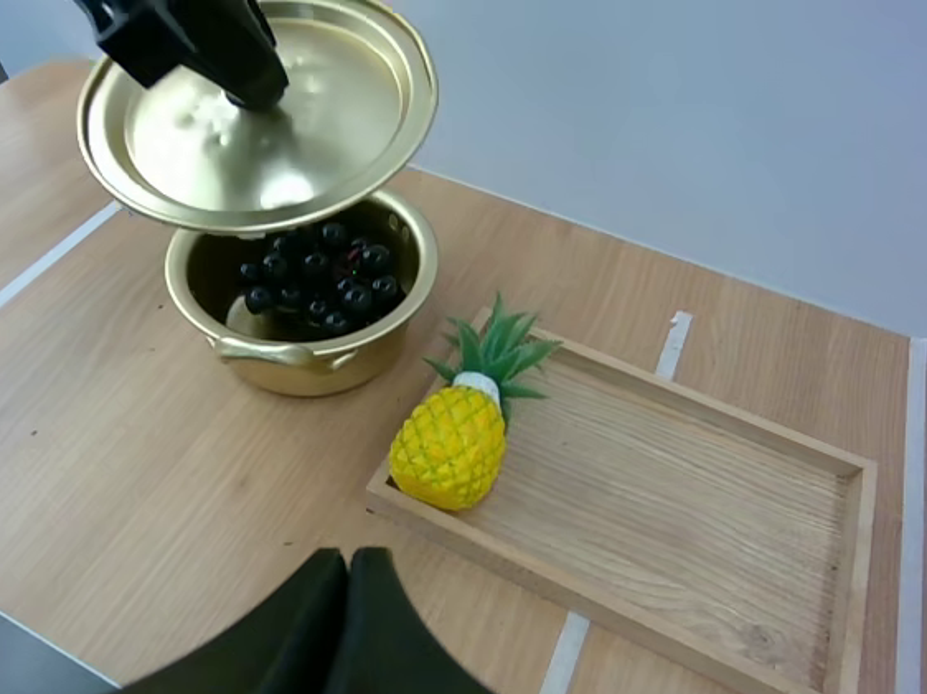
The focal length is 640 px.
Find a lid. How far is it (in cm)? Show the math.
Position in the image: (193, 160)
Endpoints: (99, 179), (430, 60)
Apparent size = sqrt((430 - 99)^2 + (179 - 60)^2) = 352 px
Real size ≈ 16.6 cm
Depth = focal length * real size / apparent size = 640 * 16.6 / 352 = 30.2 cm
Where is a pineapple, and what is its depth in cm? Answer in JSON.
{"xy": [446, 454], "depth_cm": 32.5}
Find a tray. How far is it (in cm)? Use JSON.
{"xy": [695, 526], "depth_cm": 36.9}
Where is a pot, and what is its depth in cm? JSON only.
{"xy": [277, 361], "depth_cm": 32.5}
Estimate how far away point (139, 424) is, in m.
0.40
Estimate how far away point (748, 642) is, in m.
0.33
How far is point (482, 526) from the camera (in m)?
0.36
